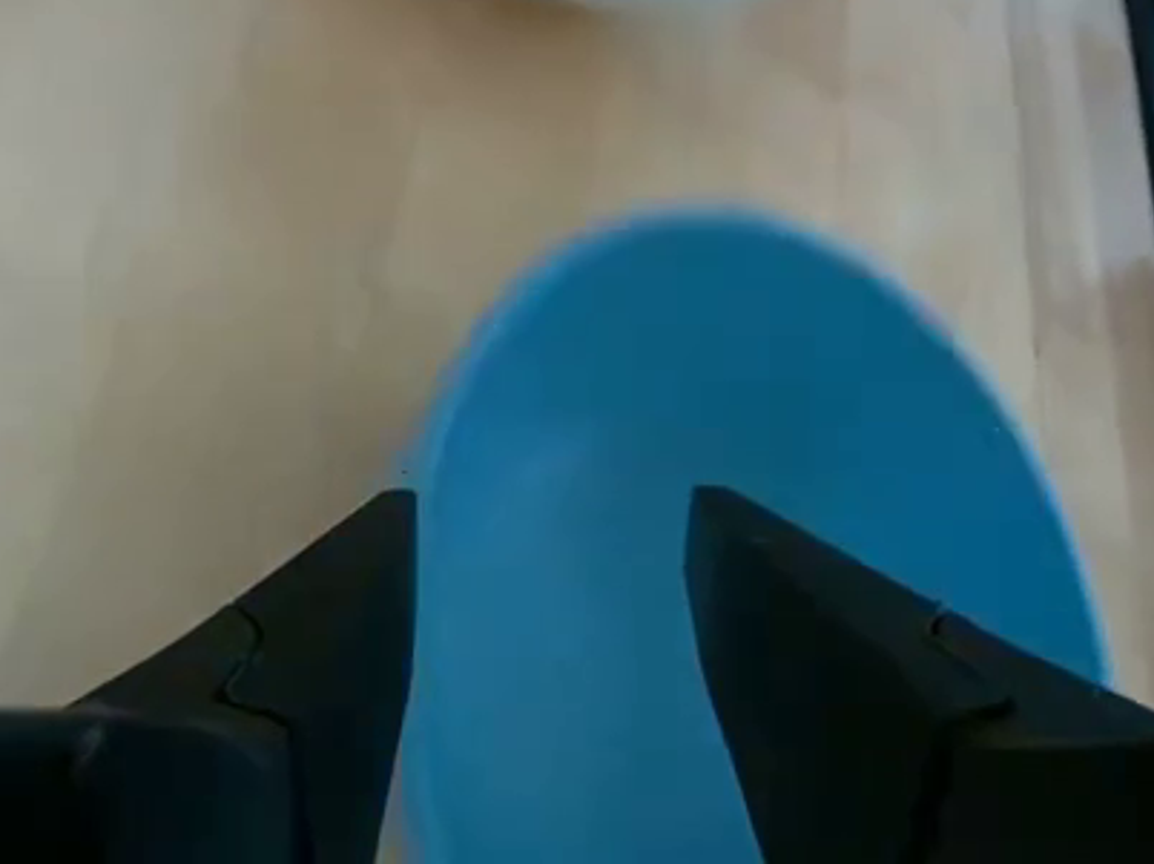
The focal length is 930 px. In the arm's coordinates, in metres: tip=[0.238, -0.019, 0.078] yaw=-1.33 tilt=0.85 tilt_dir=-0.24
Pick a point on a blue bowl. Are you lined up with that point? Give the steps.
Blue bowl: pixel (699, 357)
Going straight down, the gripper lands at: (291, 607)
Gap right in the picture ≈ 0.076 m
Gap up in the picture ≈ 0.052 m
Picture right, in the arm's axes = (cos(yaw), sin(yaw)) = (cos(-1.33), sin(-1.33)) = (0.238, -0.971)
Picture up, in the arm's axes = (-sin(yaw), cos(yaw)) = (0.971, 0.238)
Move = gap right * picture right + gap up * picture up = 0.076 * (0.238, -0.971) + 0.052 * (0.971, 0.238) = (0.069, -0.061) m
New position = tip + move = (0.238, -0.019) + (0.069, -0.061) = (0.307, -0.080) m
Length of the move = sqrt(0.069^2 + (-0.061)^2) = 0.092 m
Lined up (within 0.02 m)? 0.092 >= 0.02, so no
